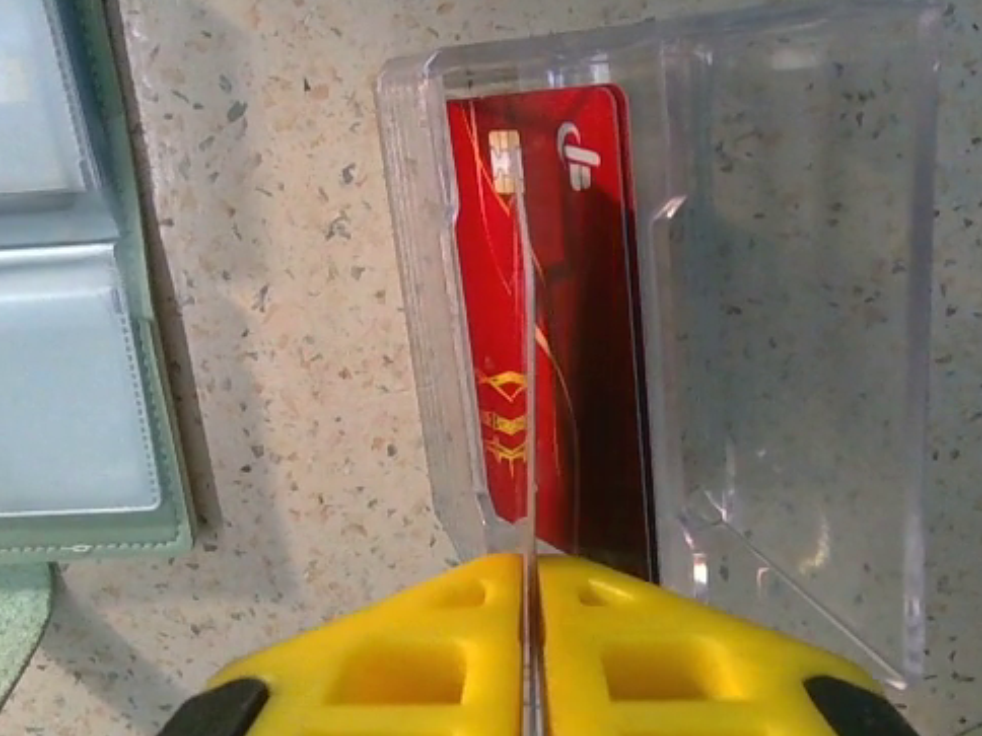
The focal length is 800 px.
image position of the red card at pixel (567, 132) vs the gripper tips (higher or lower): higher
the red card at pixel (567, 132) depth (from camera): 4.8 in
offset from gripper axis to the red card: right by 0.2 in; up by 1.6 in
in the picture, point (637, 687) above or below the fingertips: below
